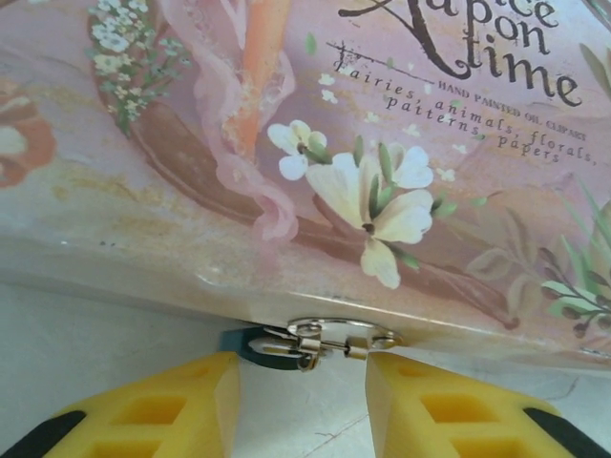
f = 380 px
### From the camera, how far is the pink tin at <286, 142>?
I'd say 0.070 m.

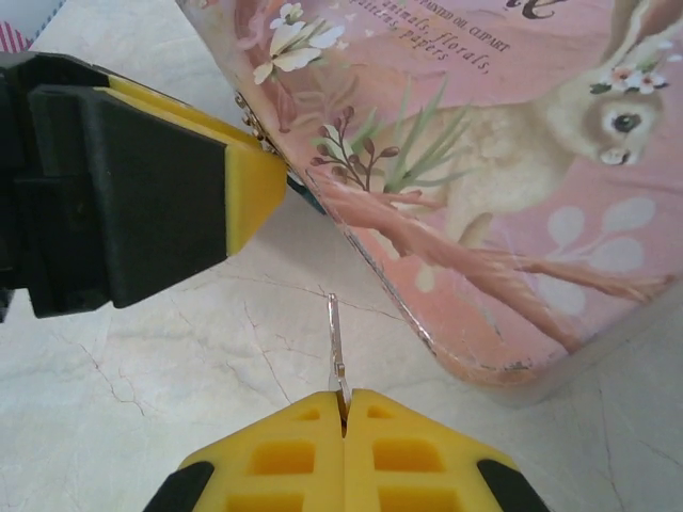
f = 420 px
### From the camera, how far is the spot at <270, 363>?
I'd say 0.195 m.

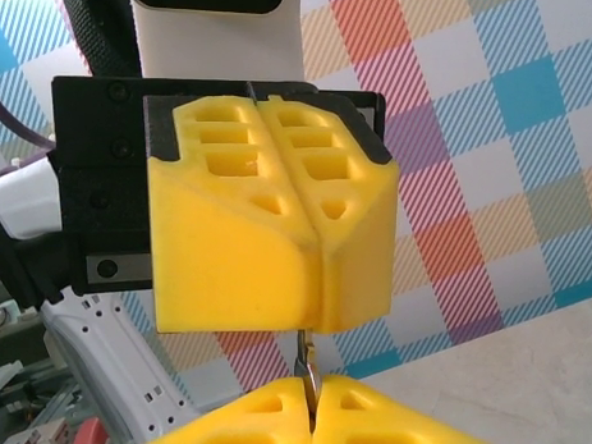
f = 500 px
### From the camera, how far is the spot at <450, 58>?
I'd say 0.694 m.

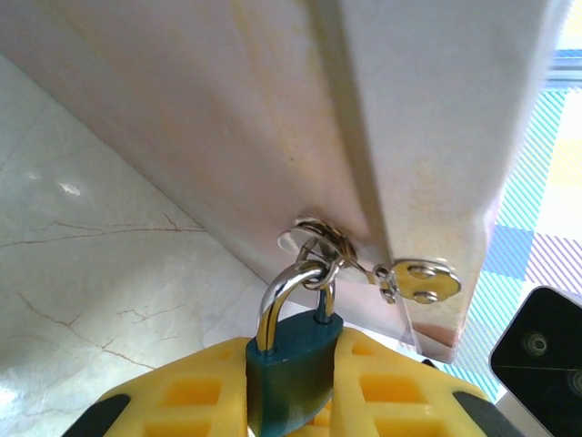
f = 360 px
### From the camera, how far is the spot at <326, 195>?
I'd say 0.069 m.

